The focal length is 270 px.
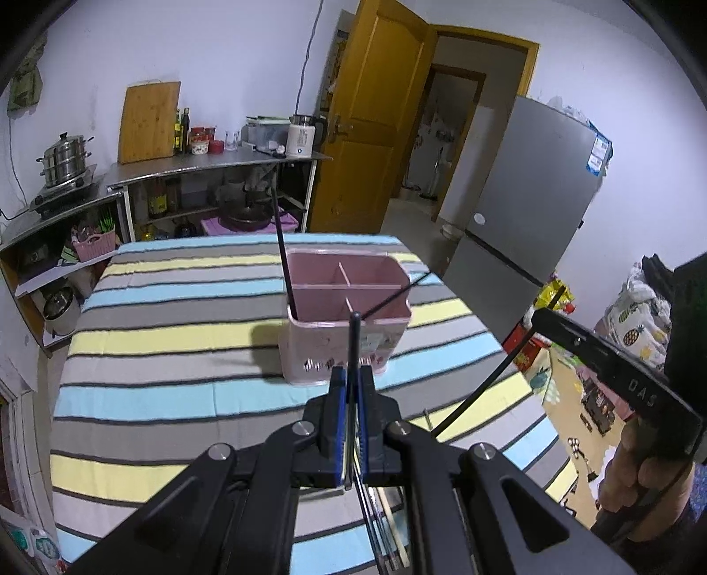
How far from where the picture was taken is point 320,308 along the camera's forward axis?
12.39 inches

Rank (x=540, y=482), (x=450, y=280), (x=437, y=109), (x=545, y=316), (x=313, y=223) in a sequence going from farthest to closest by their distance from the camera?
(x=437, y=109) → (x=313, y=223) → (x=450, y=280) → (x=540, y=482) → (x=545, y=316)

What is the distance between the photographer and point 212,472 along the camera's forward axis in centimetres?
5.6

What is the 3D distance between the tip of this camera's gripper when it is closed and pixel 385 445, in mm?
56

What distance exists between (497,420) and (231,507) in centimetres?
40.8

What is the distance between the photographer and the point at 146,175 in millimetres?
782

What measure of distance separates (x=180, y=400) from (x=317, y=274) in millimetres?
235

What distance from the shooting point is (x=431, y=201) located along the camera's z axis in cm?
368.7

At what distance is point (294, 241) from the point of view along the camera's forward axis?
61.9 centimetres

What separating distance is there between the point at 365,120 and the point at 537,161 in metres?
1.113

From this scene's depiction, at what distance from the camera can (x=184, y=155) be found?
1.059 m

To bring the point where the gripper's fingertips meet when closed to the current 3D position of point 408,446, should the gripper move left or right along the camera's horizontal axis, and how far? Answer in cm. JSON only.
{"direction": "right", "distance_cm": 1.7}

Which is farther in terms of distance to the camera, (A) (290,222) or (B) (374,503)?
(A) (290,222)

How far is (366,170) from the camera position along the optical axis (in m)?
1.791

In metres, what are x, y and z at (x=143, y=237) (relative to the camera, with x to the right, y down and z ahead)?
(-1.149, -0.373, 1.161)

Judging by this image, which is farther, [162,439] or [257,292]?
[257,292]

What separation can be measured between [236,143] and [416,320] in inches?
59.59

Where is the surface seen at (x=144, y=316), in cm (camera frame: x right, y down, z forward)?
(-32.1, 1.9, 33.6)

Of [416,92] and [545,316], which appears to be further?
[416,92]

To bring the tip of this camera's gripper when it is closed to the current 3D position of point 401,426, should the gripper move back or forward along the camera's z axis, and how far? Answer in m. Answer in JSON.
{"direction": "back", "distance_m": 0.051}

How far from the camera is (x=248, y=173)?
1.440 metres

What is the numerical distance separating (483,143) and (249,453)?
3.231 metres

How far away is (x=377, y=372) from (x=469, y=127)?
3143 millimetres

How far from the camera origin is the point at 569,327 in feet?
0.430

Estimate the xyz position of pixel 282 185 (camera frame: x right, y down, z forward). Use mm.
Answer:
(-452, -797, 1662)

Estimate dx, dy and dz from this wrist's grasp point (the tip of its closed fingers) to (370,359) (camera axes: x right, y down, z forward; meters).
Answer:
(0.028, 0.036, 0.216)

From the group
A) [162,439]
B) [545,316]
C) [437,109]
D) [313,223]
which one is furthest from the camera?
[437,109]
